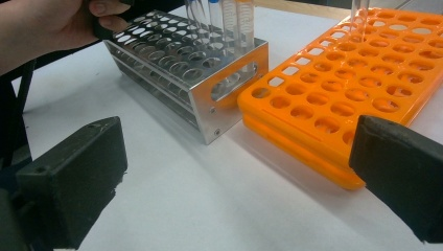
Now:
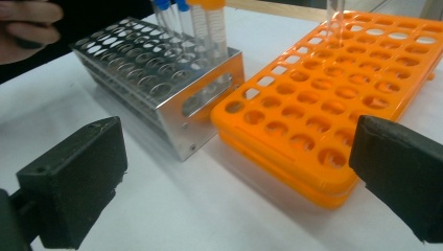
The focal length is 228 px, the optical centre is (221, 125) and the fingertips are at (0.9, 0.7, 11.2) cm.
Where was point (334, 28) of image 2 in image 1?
[357, 24]
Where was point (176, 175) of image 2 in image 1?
[201, 156]
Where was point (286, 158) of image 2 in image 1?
[312, 138]
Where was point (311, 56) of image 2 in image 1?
[334, 49]
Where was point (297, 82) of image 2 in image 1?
[320, 71]
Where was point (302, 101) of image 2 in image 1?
[326, 89]
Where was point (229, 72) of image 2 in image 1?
[254, 62]
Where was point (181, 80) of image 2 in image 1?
[211, 65]
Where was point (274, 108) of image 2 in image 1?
[299, 94]
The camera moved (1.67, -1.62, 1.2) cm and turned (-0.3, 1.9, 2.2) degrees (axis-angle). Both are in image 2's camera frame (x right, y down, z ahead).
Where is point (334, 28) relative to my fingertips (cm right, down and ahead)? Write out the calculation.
Match in image 1: (357, 24)
Lens distortion: small
Without the rotation = (357, 24) rotated by (0.3, -1.9, -2.2) degrees = (343, 20)
Parallax in x = 343 - 334 = 9 px, too small to triangulate
Depth by eye ≈ 23.2 cm
Right of the camera ≈ 11.7 cm
Down from the camera ≈ -9.9 cm
Offset = (right, down, depth) - fingertips = (11.7, -9.9, 23.2) - (0.9, 0.7, 11.2) = (10.8, -10.6, 12.0) cm
Between the fingers? no
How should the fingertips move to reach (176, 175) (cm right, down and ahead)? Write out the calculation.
Match in image 1: (201, 156)
Lens distortion: small
Without the rotation = (201, 156) rotated by (0.3, -1.9, -2.2) degrees = (195, 156)
Parallax in x = 195 - 176 = 19 px
Pixels from centre = 195 - 221 = -26 px
Depth = (focal length × move right - pixels from centre × move ahead) / parallax = (228 × 1.67 - (-26) × 1.2) / 19 = (380.76 - (-31.2)) / 19 = 411.96 / 19 = 21.7 cm
Right of the camera = (x - centre x) × depth / focal length = (176 - 221) × 21.7 / 228 = -4.3 cm
Down from the camera = (y - centre y) × depth / focal length = (175 - 125) × 21.7 / 228 = 4.8 cm
Offset = (right, down, depth) - fingertips = (-4.3, 4.8, 21.7) - (0.9, 0.7, 11.2) = (-5.2, 4.1, 10.5) cm
Between the fingers? no
